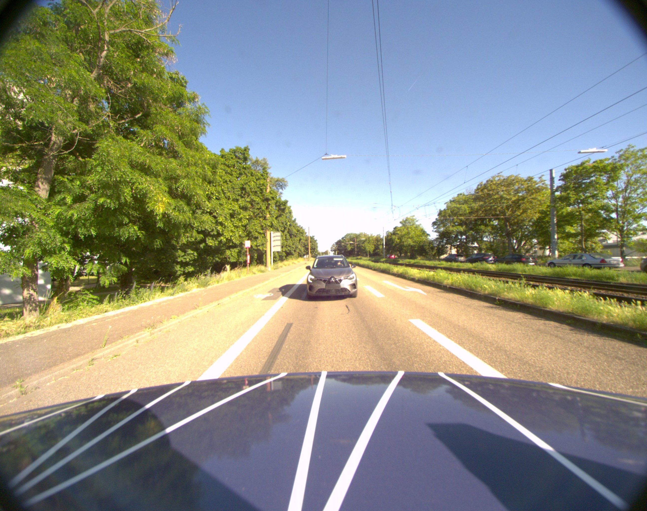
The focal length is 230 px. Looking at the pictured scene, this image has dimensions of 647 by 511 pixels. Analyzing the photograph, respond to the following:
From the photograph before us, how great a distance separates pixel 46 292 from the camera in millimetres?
17411

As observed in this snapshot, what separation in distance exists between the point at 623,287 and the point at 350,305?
1200 cm

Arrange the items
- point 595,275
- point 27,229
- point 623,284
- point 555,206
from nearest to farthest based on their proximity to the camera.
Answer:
1. point 27,229
2. point 623,284
3. point 595,275
4. point 555,206

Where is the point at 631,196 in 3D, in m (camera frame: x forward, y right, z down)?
(22.68, 30.57, -6.12)

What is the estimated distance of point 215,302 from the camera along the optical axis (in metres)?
8.49

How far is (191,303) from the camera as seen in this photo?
8565 millimetres

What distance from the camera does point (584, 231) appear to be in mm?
25152

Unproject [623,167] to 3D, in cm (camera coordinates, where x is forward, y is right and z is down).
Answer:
(2191, 2881, -874)

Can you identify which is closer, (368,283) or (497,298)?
(497,298)

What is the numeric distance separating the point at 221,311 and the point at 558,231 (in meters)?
38.9

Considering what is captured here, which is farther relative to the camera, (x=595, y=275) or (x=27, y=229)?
(x=595, y=275)

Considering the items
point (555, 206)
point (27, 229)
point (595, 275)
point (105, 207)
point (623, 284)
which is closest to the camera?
point (105, 207)

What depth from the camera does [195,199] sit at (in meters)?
7.03

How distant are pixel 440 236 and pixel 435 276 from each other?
44.9 m

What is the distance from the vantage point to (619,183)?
23192 millimetres

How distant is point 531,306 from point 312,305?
6.02 meters

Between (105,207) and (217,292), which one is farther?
(217,292)

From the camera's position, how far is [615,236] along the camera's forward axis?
2386 centimetres

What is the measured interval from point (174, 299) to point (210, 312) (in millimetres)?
3346

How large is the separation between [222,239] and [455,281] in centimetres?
1158

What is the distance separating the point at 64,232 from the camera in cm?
606

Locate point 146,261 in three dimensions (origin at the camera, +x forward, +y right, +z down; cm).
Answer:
(971, -764, 16)

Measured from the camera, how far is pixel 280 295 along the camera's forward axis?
33.0 feet
